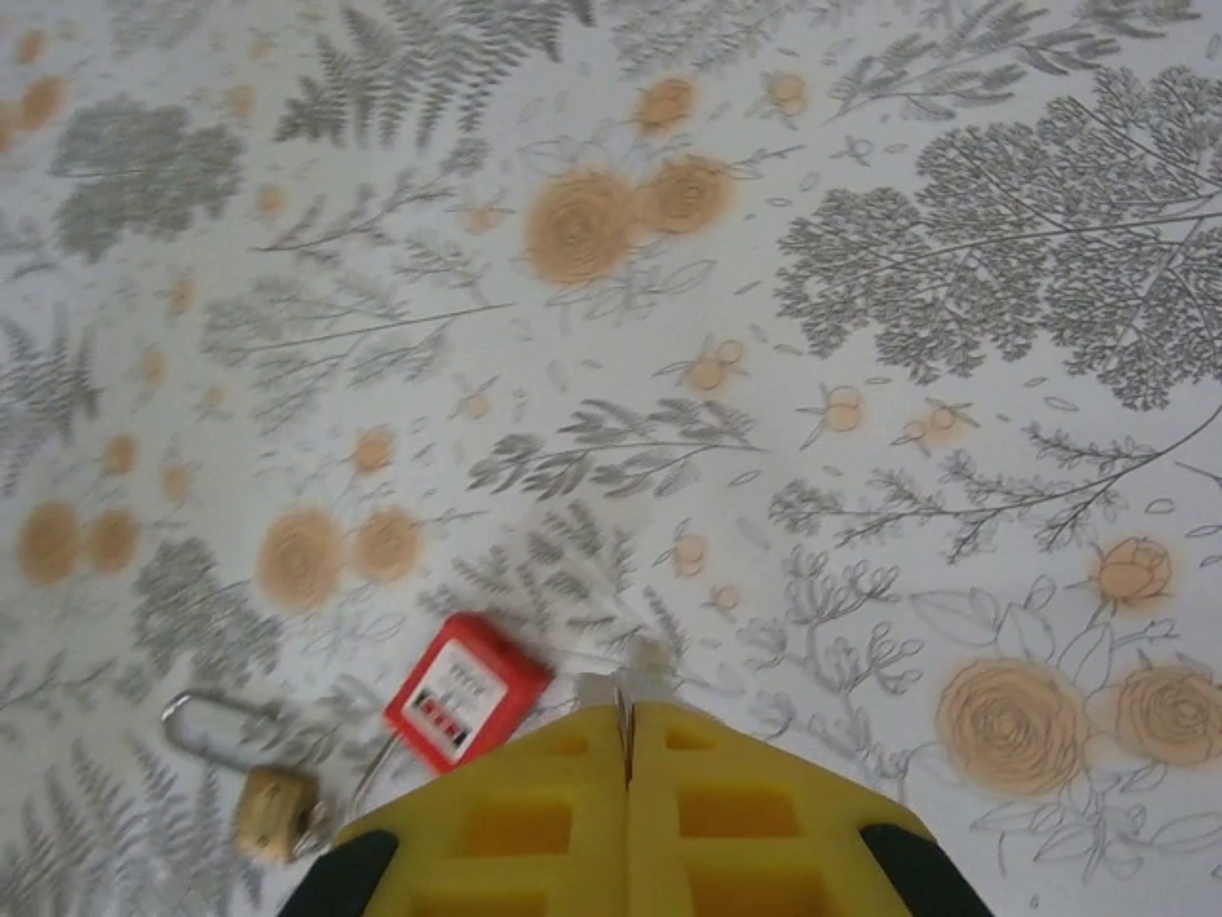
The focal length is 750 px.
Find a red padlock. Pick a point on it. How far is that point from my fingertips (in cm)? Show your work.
Where the fingertips would meet: pixel (626, 742), depth ≈ 9.3 cm
Red padlock: pixel (472, 688), depth ≈ 24.9 cm
Forward = object depth − fingertip depth = 24.9 − 9.3 = 15.6 cm
Right of the fingertips ≈ -4.9 cm
Down from the fingertips ≈ 4.1 cm
Straight-line distance = √(forward² + right² + down²) = √(15.6² + (-4.9)² + 4.1²) = 16.9 cm
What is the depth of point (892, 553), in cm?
23.2
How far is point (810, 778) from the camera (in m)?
0.071
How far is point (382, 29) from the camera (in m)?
0.329
